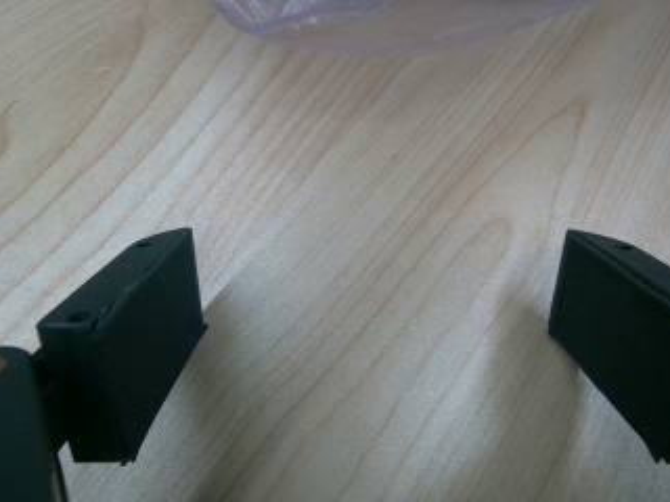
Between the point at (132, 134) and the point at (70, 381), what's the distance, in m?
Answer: 0.082 m
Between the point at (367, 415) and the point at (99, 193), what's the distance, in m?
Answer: 0.086 m
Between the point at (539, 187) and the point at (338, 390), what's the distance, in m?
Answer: 0.073 m
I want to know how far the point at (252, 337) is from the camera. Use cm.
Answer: 10.0 cm
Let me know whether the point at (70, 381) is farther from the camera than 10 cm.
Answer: no
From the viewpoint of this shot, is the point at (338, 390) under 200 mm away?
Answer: yes
